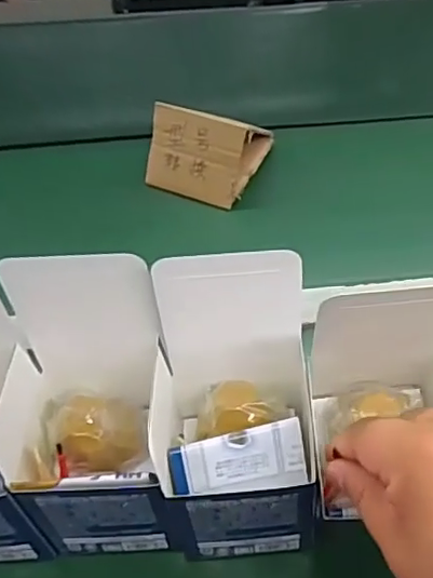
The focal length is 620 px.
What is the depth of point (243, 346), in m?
0.32
